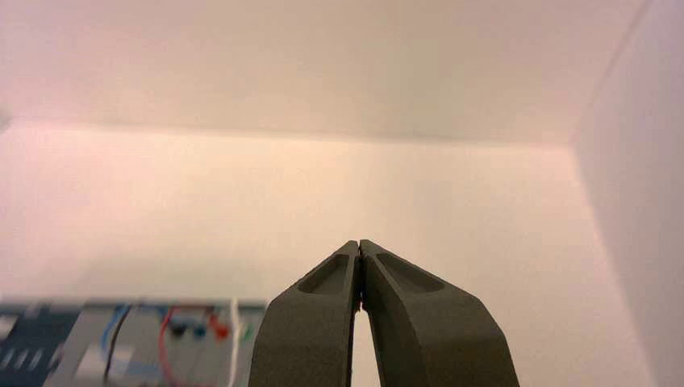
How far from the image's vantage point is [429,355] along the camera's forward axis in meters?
0.069

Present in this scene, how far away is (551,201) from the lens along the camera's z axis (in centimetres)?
50.3

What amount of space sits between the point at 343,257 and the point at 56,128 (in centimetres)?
81.5

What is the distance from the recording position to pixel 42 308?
36.5 centimetres

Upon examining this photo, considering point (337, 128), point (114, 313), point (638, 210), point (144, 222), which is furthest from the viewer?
point (337, 128)

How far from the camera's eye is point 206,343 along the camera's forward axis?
1.081 feet

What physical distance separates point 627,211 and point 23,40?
36.56 inches

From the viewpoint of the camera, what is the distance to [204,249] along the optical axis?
19.05 inches

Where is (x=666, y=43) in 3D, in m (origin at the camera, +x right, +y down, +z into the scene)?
(0.369, -0.170, 0.383)

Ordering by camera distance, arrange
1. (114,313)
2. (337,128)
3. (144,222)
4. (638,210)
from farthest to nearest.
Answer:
(337,128) > (144,222) > (638,210) > (114,313)

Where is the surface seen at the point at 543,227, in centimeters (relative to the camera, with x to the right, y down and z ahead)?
(28.8, 4.5, 47.6)

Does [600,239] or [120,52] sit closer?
[600,239]

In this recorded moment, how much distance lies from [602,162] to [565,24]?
195 millimetres

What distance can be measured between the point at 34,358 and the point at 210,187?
297mm

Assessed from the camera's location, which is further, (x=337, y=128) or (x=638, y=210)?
(x=337, y=128)

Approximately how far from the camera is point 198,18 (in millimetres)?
488

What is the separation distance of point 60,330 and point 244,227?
0.763 ft

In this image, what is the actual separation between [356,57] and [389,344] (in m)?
0.468

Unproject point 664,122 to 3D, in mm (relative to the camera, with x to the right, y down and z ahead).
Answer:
(370, -82, 385)

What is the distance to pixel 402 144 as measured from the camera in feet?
1.953

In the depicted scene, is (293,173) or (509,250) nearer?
(509,250)

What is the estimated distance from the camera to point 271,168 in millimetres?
576

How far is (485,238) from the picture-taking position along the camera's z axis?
0.472 m
